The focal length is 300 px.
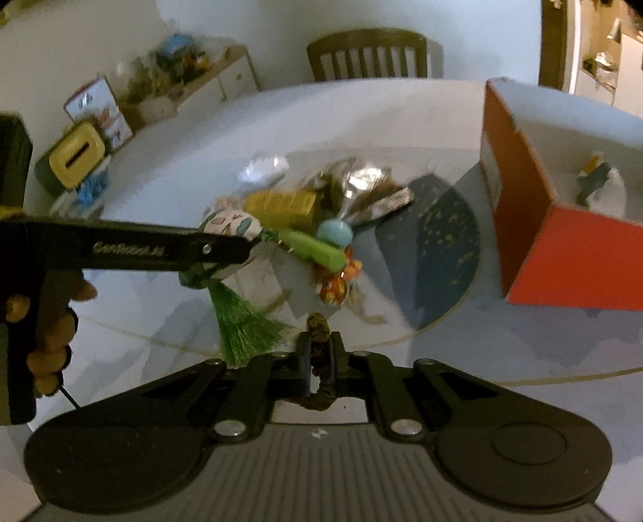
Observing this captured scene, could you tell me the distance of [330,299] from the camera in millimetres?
237

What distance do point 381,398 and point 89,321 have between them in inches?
15.24

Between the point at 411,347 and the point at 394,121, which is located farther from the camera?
the point at 394,121

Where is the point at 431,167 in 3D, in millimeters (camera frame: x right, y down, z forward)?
(135, -120, 327)

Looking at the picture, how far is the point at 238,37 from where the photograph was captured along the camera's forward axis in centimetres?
98.8

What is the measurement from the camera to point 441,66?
971 millimetres

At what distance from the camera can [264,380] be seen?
77 mm

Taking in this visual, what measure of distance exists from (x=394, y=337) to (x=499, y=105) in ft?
0.748

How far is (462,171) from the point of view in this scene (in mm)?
314

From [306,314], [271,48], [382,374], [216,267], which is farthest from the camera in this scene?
[271,48]

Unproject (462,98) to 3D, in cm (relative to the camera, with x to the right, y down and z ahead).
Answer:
(25.8, -30.5, 43.0)

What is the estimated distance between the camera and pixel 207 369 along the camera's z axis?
83mm

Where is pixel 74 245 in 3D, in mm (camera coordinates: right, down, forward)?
(-107, -10, 100)

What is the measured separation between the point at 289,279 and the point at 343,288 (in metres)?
0.056

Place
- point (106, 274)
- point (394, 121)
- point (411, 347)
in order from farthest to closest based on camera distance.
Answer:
point (394, 121) > point (106, 274) > point (411, 347)

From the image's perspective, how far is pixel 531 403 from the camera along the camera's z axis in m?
0.055

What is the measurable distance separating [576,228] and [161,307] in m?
0.361

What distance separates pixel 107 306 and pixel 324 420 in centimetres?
29.8

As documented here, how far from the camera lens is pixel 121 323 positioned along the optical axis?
285 mm

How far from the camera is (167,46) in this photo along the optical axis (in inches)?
35.66

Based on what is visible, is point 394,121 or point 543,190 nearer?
point 543,190

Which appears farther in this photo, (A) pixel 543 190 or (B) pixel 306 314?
(B) pixel 306 314

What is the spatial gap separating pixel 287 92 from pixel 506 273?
57.8cm
